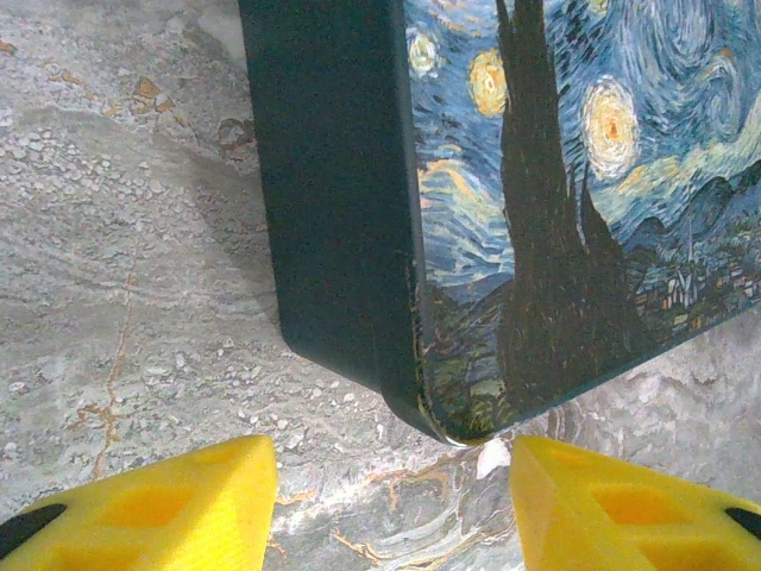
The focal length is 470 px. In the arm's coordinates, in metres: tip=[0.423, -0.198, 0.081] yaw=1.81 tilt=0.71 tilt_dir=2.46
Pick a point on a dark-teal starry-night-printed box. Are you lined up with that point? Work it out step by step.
Dark-teal starry-night-printed box: pixel (511, 187)
Going straight down, the gripper lands at: (278, 392)
Error right in the image ≈ 0.019 m
Error up in the image ≈ 0.054 m
Image right, in the arm's axes = (cos(yaw), sin(yaw)) = (cos(1.81), sin(1.81)) = (-0.237, 0.972)
Image up, in the arm's axes = (-sin(yaw), cos(yaw)) = (-0.972, -0.237)
Move = error right × image right + error up × image up = 0.019 × (-0.237, 0.972) + 0.054 × (-0.972, -0.237) = (-0.057, 0.006) m
Target = tip + move = (0.423, -0.198) + (-0.057, 0.006) = (0.366, -0.192) m
Length of the move = √((-0.057)² + 0.006²) = 0.057 m
Lined up (within 0.02 m)? 0.057 ≥ 0.02, so no
